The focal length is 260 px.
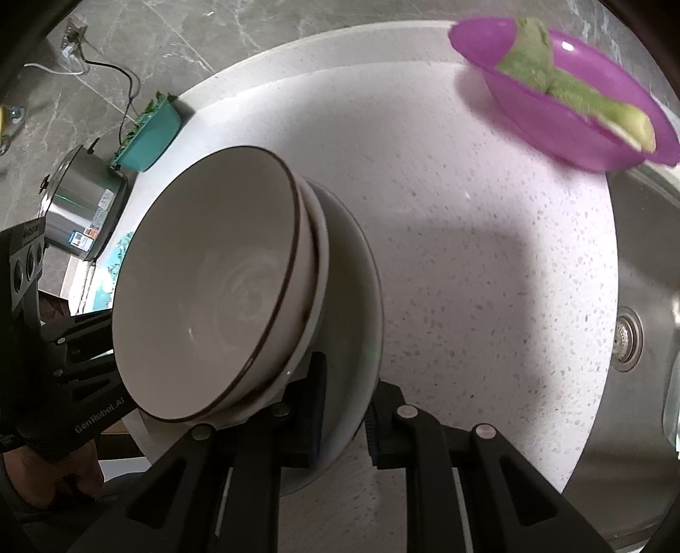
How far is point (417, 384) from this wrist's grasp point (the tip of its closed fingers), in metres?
0.04

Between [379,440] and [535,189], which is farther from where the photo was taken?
[535,189]

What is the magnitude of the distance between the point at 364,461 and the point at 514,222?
17.0 centimetres

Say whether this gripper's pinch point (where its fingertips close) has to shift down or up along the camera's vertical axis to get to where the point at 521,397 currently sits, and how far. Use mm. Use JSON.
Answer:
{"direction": "down", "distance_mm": 19}

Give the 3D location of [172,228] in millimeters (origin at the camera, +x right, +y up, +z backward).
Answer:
(-84, 33, -107)

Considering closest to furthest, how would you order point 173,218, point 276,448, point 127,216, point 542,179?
point 276,448, point 173,218, point 542,179, point 127,216

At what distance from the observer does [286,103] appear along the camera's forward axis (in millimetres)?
253

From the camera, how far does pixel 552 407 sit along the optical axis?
98mm

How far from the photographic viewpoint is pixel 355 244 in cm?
9.1

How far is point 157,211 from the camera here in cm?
10.1

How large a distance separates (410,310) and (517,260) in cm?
7.3

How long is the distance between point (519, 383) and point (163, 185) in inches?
19.21

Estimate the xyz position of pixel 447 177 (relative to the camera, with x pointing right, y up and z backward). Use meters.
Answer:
(0.074, 0.081, -0.156)

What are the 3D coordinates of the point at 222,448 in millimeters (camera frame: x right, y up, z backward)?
(-36, -47, -64)

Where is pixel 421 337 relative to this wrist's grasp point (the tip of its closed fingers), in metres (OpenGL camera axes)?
(0.043, 0.013, -0.008)

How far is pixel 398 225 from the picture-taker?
6.28 inches

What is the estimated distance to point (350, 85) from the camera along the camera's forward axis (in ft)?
0.73

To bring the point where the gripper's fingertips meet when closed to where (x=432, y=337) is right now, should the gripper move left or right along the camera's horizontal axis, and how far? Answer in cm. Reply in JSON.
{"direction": "right", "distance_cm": 4.9}

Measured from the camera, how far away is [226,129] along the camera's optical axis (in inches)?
11.37

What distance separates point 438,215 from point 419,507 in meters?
0.15

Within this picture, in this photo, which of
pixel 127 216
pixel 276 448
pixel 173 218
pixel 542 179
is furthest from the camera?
pixel 127 216

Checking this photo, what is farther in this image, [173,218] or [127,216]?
[127,216]

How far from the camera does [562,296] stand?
112 mm

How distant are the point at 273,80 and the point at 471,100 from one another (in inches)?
11.73

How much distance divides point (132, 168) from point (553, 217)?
0.68 m

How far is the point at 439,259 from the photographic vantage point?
14.5cm
